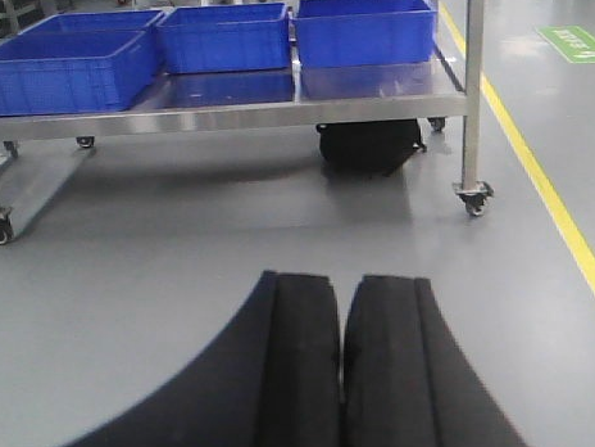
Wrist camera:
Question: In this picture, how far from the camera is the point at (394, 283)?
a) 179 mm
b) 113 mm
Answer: b) 113 mm

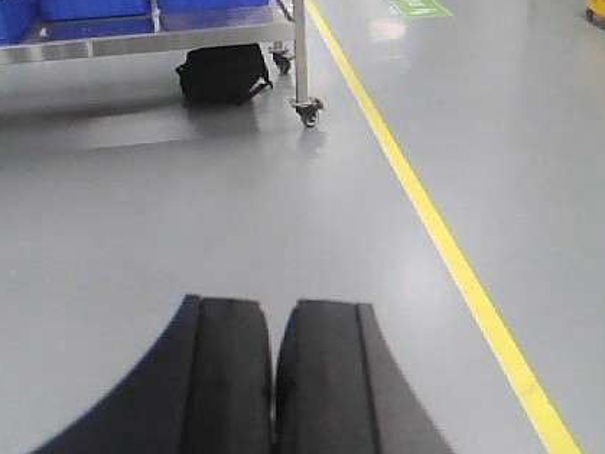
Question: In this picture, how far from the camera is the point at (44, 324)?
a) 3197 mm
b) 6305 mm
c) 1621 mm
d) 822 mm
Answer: c) 1621 mm

